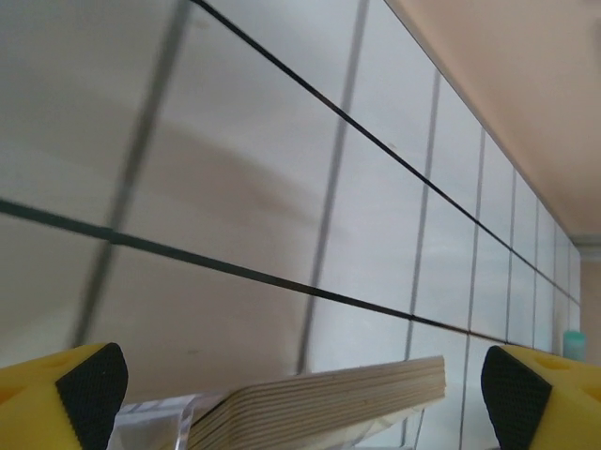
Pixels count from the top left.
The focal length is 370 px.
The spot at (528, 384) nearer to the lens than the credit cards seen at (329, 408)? Yes
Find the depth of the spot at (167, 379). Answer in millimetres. 132 mm from the camera.
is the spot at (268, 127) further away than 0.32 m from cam No
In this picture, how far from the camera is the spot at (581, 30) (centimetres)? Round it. The depth is 28 cm.
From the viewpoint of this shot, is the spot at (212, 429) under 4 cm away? No
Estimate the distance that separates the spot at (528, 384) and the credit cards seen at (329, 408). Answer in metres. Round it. About 0.05 m apart.
